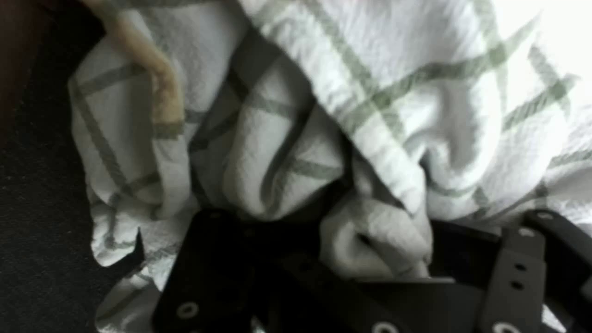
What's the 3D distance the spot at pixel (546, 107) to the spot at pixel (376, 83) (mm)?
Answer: 60 mm
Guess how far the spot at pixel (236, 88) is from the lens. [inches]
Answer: 4.4 in
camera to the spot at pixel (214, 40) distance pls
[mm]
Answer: 103 mm
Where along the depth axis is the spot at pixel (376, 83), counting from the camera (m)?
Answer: 0.093 m
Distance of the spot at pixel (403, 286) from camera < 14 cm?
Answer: yes
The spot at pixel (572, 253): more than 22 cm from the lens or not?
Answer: no
